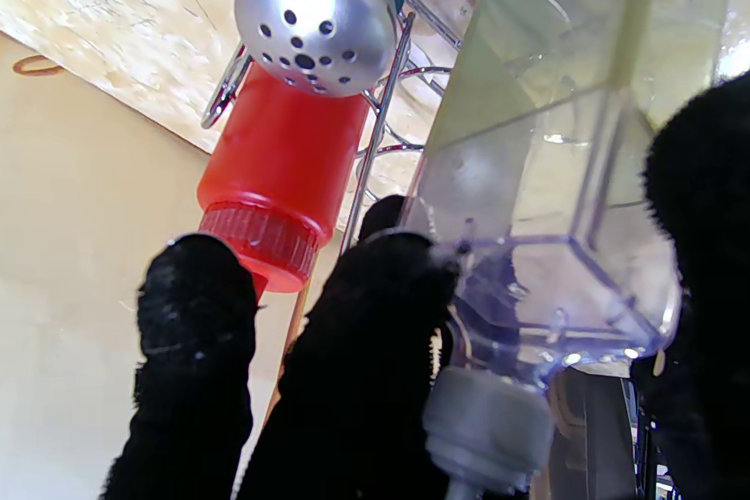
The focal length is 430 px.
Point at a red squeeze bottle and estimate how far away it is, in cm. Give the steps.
Pixel: (271, 190)
Opposite edges: (206, 166), (339, 205)
Size in pixels = √((339 − 206)² + (205 − 166)²) = 139 px
True size ≈ 4.3 cm
Distance = focal length × true size / size in pixels = 430 × 4.3 / 139 = 13.3 cm
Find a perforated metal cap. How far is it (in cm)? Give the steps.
Pixel: (316, 22)
Opposite edges: (242, 38), (397, 38)
Size in pixels = 397 − 242 = 155 px
True size ≈ 3.6 cm
Distance = focal length × true size / size in pixels = 430 × 3.6 / 155 = 10.0 cm
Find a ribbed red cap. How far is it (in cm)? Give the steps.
Pixel: (271, 242)
Opposite edges: (204, 214), (311, 270)
Size in pixels = √((311 − 204)² + (270 − 214)²) = 121 px
True size ≈ 3.7 cm
Distance = focal length × true size / size in pixels = 430 × 3.7 / 121 = 13.1 cm
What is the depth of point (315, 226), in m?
0.133
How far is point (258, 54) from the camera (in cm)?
10.3
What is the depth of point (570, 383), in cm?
79.5
